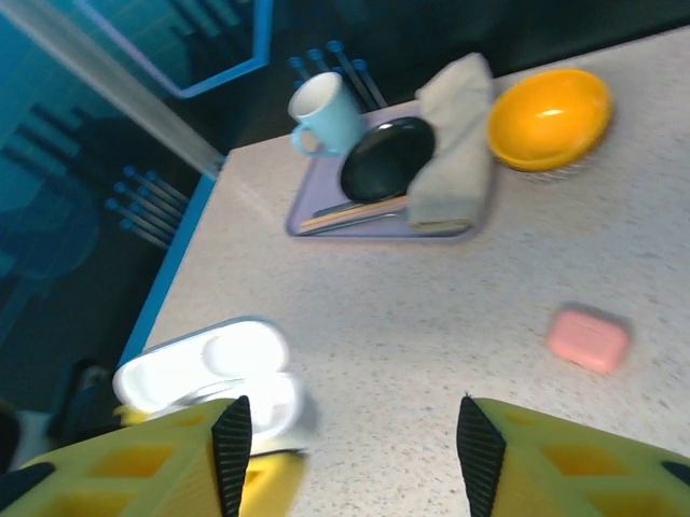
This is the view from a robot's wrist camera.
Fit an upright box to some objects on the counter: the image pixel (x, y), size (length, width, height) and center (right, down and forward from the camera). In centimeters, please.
1. yellow bowl: [548, 121], [11.0, 10.9, 7.8], [21.4, -12.0, 43.5] cm

